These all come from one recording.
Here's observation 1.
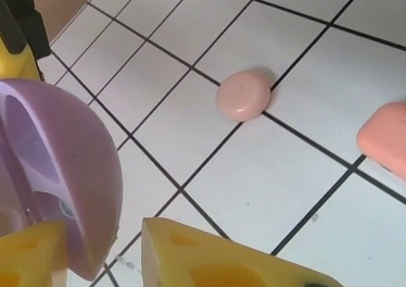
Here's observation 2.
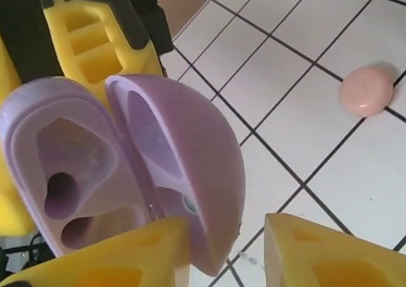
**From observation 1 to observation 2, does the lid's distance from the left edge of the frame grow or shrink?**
grow

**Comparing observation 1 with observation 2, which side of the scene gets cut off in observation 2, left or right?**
right

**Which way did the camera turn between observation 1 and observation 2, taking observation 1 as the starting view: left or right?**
left

